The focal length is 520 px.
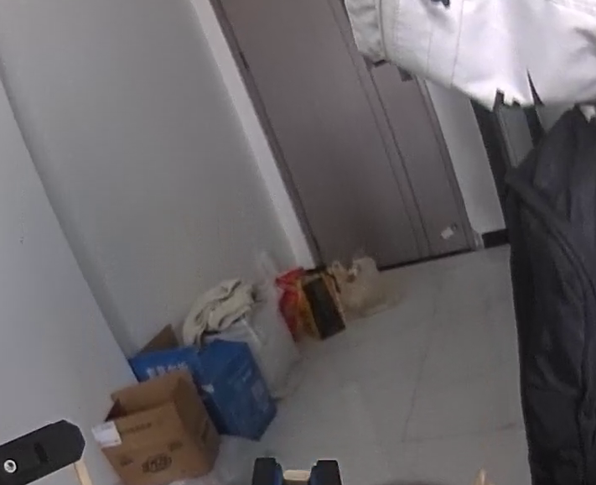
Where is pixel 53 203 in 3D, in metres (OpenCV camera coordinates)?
(-0.703, -0.136, 1.382)

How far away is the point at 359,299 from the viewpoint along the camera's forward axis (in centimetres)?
211.3

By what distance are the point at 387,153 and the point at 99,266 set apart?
1508mm

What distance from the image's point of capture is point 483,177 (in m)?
2.335

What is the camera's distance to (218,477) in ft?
3.839

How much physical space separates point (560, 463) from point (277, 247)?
2.182m

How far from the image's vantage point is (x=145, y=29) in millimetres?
2025

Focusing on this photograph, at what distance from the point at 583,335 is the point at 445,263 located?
6.701 ft

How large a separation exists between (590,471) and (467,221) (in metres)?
2.121

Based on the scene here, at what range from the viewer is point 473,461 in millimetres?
1063

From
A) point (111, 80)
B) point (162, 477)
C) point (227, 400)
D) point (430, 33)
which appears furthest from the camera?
point (111, 80)

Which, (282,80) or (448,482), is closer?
(448,482)

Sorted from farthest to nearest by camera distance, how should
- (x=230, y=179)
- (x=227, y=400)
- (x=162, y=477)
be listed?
(x=230, y=179) > (x=227, y=400) > (x=162, y=477)

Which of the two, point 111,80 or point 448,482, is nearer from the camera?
point 448,482

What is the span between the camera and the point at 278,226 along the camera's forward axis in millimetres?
2644

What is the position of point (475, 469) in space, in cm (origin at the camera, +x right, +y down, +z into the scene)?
(40.3, 49.4, 102.7)

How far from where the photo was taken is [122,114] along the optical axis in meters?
1.767

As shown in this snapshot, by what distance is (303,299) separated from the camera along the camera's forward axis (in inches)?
79.65

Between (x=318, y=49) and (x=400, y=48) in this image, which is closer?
(x=400, y=48)

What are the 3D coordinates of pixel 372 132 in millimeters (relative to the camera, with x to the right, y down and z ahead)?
(356, -537, 2461)

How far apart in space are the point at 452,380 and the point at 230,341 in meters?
0.681

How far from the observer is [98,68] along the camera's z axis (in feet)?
5.573

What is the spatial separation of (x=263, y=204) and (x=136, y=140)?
88.5 centimetres
